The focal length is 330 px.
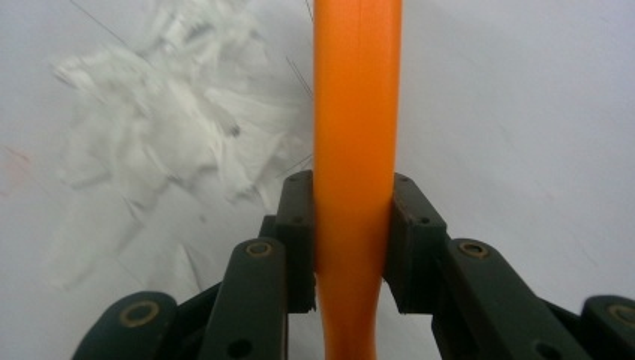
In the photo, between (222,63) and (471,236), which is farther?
(222,63)

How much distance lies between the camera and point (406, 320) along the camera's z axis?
15.4 cm

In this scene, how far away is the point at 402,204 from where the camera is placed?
0.084 metres

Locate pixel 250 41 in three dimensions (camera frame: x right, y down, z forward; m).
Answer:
(-0.038, -0.078, 0.184)

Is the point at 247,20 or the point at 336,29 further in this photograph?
the point at 247,20

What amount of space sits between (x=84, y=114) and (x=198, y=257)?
103 mm

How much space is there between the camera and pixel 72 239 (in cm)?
16.9

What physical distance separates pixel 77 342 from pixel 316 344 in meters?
0.119

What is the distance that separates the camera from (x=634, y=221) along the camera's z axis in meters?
0.156

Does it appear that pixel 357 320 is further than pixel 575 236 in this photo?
No

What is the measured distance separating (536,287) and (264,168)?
14.4 cm

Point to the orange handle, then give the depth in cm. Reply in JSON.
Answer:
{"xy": [357, 113], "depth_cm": 8.0}

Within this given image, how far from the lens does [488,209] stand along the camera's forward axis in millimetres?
160

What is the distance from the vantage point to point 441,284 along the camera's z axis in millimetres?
75

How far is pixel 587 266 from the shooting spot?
0.502 feet

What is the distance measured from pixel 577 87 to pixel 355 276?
0.166m

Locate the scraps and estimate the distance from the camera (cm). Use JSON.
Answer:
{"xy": [172, 113], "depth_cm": 17.4}

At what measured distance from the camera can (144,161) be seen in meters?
0.170

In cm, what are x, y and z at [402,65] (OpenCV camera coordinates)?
(4.6, -6.2, 17.6)
